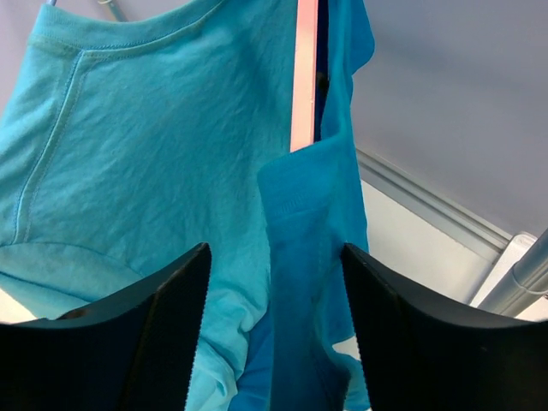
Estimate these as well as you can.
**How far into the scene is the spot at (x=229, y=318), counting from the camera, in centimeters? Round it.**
46

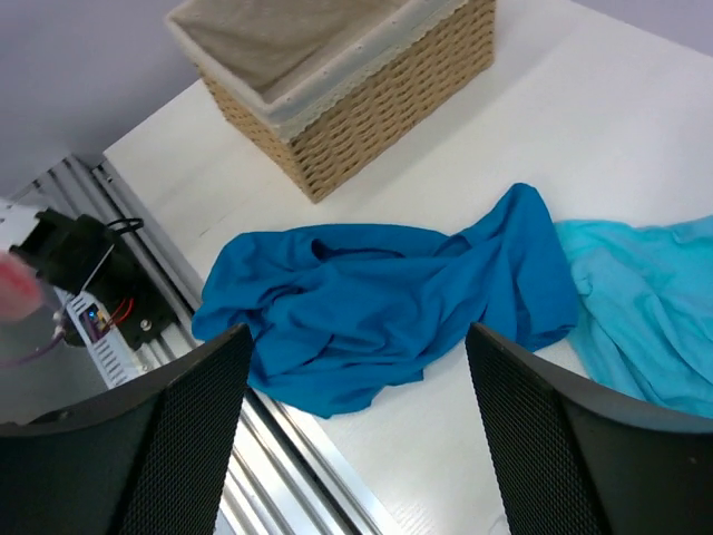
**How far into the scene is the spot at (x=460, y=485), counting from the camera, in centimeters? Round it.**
42

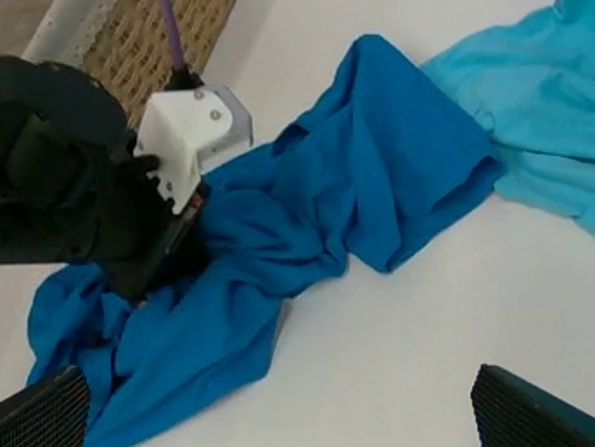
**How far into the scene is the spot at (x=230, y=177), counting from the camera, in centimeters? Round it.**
60

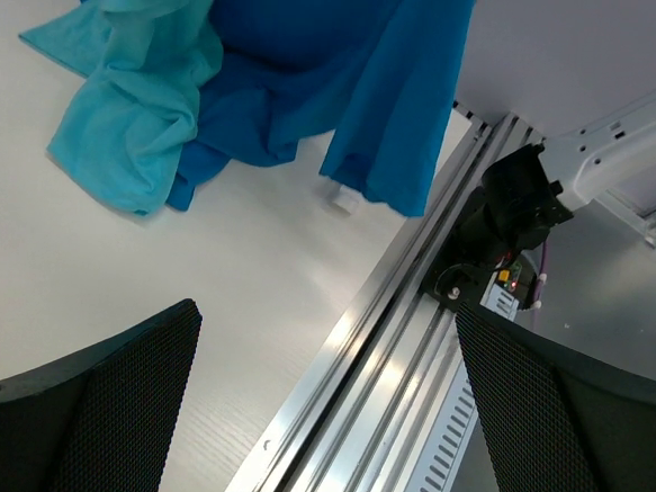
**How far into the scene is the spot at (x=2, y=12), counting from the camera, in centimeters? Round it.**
50

